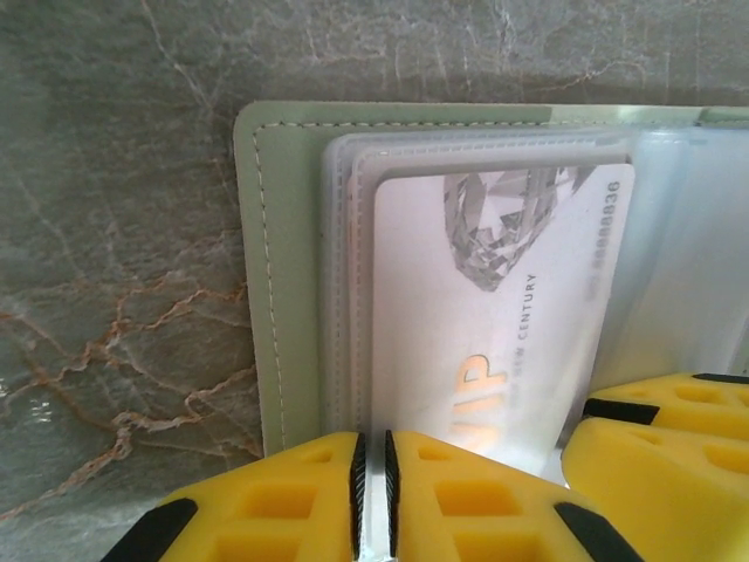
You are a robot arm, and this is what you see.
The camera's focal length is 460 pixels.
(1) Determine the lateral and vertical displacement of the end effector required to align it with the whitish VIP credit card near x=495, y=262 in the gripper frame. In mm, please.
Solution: right: 22 millimeters and up: 38 millimeters
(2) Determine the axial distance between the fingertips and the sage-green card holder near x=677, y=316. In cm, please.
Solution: 3.7 centimeters
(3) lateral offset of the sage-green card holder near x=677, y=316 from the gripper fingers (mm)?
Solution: right: 80 millimeters
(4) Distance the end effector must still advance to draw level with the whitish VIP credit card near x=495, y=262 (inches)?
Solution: 0.4 inches
